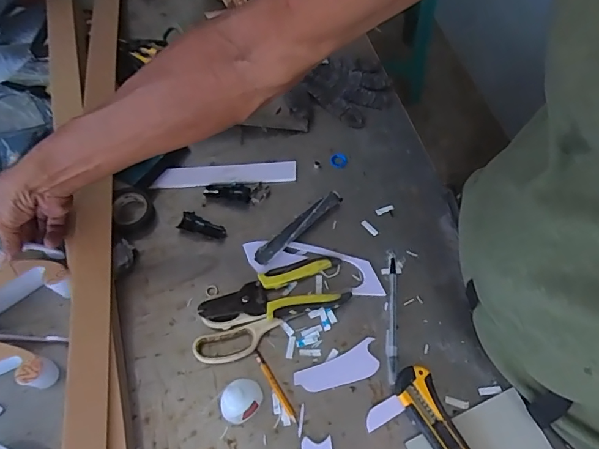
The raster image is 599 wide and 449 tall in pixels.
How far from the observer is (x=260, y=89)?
0.364 metres

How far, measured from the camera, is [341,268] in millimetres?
543

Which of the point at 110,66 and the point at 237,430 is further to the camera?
the point at 110,66

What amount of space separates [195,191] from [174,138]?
7.84 inches

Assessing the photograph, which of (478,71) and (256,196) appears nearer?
(256,196)

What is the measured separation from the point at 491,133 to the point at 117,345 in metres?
1.547

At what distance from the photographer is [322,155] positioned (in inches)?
24.87

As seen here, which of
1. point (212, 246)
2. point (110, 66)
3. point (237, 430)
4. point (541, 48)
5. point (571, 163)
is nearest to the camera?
point (571, 163)

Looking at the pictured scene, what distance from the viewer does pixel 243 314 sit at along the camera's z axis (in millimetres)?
507

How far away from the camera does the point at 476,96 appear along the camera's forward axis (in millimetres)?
1591

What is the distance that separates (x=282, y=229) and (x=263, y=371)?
7.21 inches

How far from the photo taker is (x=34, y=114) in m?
0.650

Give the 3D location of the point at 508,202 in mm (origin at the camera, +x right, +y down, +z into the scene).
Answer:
(182, -19, 376)

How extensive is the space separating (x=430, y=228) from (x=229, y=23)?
37.0cm

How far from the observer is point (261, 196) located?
59.3cm

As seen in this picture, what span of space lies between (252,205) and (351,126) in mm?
198

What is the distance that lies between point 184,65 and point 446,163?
4.825 ft

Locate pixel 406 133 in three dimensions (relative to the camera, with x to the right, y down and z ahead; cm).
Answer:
(16.2, -13.7, 65.3)

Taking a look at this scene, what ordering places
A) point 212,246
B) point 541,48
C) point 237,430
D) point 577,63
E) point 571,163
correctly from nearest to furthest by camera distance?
point 577,63
point 571,163
point 237,430
point 212,246
point 541,48

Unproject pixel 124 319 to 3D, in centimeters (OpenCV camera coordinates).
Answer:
(-20.6, 11.2, 51.5)

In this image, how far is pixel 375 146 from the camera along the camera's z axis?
64.0 centimetres

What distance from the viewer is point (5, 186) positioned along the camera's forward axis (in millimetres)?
429

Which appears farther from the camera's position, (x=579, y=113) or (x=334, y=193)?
(x=334, y=193)
